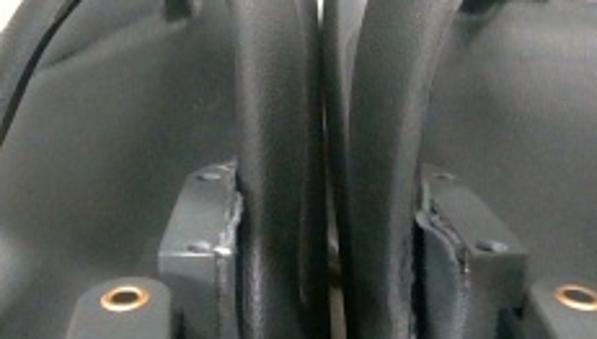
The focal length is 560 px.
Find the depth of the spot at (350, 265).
Depth: 8.7cm.
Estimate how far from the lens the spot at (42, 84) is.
It's 15.8cm away.
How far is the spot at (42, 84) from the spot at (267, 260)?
It's about 10.9cm.
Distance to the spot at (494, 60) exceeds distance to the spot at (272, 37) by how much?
Roughly 7.3cm farther from the camera.
